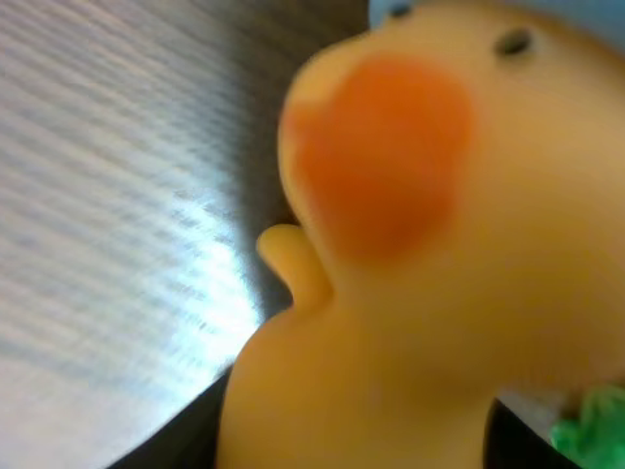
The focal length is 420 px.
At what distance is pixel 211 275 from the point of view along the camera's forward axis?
3.96 inches

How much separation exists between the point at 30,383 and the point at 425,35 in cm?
13.6

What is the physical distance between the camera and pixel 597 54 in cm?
7.0

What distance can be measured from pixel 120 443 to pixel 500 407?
0.116 m

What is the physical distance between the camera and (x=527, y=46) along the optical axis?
6.9 centimetres

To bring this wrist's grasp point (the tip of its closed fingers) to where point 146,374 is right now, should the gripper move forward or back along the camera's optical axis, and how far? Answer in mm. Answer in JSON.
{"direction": "forward", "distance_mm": 23}

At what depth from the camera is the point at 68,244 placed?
101 millimetres

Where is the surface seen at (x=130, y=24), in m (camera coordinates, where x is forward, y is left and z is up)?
(0.078, 0.032, 0.038)

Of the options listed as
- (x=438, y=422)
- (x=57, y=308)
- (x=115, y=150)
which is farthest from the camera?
(x=57, y=308)

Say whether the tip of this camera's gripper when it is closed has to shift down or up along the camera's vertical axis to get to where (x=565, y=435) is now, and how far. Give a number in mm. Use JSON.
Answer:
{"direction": "down", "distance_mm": 22}

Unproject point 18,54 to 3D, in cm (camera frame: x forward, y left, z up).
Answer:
(8.2, 5.5, 3.4)

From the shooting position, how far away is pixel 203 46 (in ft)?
0.256

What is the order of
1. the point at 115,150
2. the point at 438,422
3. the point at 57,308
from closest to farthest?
the point at 438,422
the point at 115,150
the point at 57,308

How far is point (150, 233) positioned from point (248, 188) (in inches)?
1.02

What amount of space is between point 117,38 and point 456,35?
0.198 feet

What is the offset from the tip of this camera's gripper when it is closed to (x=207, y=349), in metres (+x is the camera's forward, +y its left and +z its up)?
(0.016, 0.033, 0.004)

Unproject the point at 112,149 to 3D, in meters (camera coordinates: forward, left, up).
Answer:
(0.089, 0.041, 0.017)

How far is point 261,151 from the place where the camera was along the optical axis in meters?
0.086

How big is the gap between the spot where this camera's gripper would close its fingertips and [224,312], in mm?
33

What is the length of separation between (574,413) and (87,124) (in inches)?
5.41

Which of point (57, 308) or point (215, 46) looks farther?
point (57, 308)

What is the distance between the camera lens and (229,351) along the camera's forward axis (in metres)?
0.111

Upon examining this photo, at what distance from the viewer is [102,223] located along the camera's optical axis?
0.097 m

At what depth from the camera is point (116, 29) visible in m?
0.078

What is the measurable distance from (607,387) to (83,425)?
14.8 centimetres

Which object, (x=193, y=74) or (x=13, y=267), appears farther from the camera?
(x=13, y=267)
